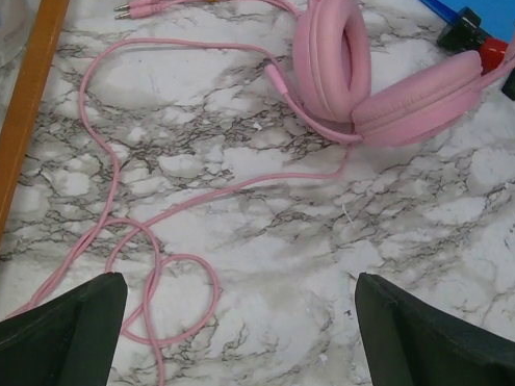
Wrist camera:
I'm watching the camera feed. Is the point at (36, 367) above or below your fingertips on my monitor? Below.
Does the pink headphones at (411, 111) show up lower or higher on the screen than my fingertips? Higher.
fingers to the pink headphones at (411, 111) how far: About 222 millimetres.
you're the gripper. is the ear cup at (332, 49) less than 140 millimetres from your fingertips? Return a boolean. False
